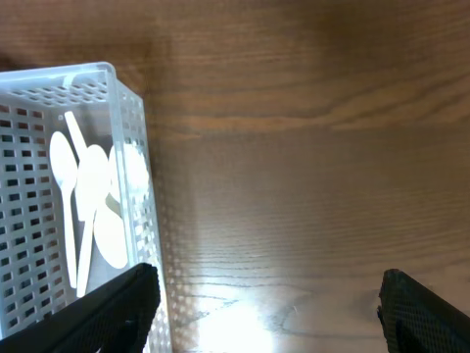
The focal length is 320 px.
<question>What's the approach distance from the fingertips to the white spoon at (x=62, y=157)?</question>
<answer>23.3 centimeters</answer>
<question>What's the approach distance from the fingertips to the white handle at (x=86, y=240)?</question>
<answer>20.5 centimeters</answer>
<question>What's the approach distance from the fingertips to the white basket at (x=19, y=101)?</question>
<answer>22.5 centimeters</answer>
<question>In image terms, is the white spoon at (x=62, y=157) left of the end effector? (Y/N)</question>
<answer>Y</answer>
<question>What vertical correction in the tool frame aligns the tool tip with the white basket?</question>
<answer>Up: 1.1 centimeters</answer>
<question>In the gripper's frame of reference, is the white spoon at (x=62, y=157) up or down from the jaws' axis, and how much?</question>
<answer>Down: 4.8 centimeters</answer>
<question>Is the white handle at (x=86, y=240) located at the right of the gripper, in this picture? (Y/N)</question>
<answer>N</answer>
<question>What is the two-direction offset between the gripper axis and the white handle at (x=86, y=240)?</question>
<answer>Left: 19.5 centimeters, then down: 13.3 centimeters</answer>
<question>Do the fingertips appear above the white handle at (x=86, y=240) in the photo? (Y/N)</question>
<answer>N</answer>
